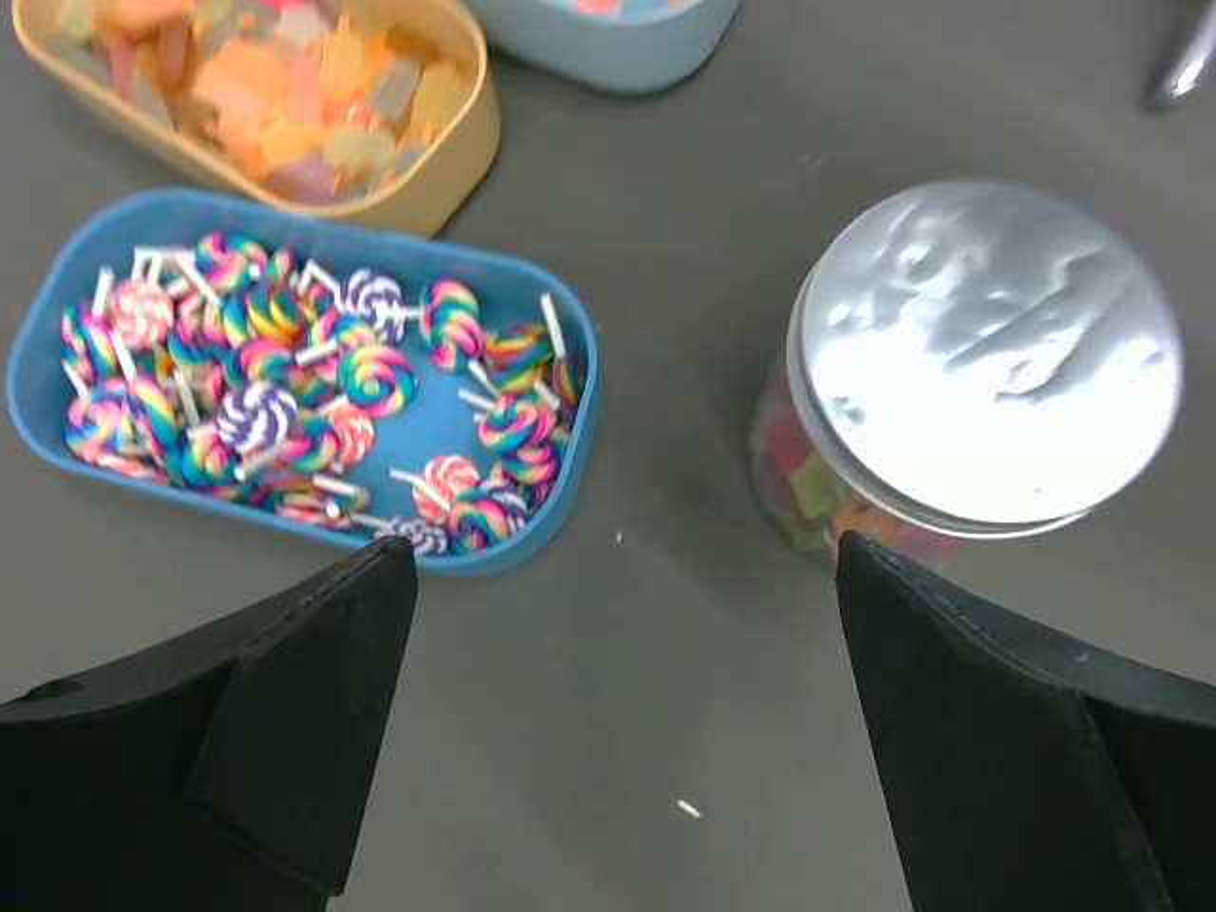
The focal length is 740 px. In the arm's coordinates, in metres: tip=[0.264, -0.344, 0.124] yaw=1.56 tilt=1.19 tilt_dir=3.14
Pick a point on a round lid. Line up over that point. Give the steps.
Round lid: pixel (994, 350)
Going straight down, the gripper lands at: (638, 614)
Gap right in the picture ≈ 0.084 m
Gap up in the picture ≈ 0.046 m
Picture right, in the arm's axes = (cos(yaw), sin(yaw)) = (cos(1.56), sin(1.56)) = (0.011, 1.000)
Picture up, in the arm's axes = (-sin(yaw), cos(yaw)) = (-1.000, 0.011)
Move = gap right × picture right + gap up × picture up = 0.084 × (0.011, 1.000) + 0.046 × (-1.000, 0.011) = (-0.045, 0.085) m
Target = tip + move = (0.264, -0.344) + (-0.045, 0.085) = (0.219, -0.259) m
Length of the move = √((-0.045)² + 0.085²) = 0.096 m
Lined up before moving (within 0.02 m)? 0.096 ≥ 0.02, so no
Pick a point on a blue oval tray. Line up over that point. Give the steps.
Blue oval tray: pixel (158, 217)
Going straight down, the gripper lands at: (638, 614)
Gap right in the picture ≈ -0.165 m
Gap up in the picture ≈ 0.132 m
Picture right, in the arm's axes = (cos(yaw), sin(yaw)) = (cos(1.56), sin(1.56)) = (0.011, 1.000)
Picture up, in the arm's axes = (-sin(yaw), cos(yaw)) = (-1.000, 0.011)
Move = gap right × picture right + gap up × picture up = -0.165 × (0.011, 1.000) + 0.132 × (-1.000, 0.011) = (-0.134, -0.164) m
Target = tip + move = (0.264, -0.344) + (-0.134, -0.164) = (0.130, -0.508) m
Length of the move = √((-0.134)² + (-0.164)²) = 0.212 m
Lined up before moving (within 0.02 m)? 0.212 ≥ 0.02, so no
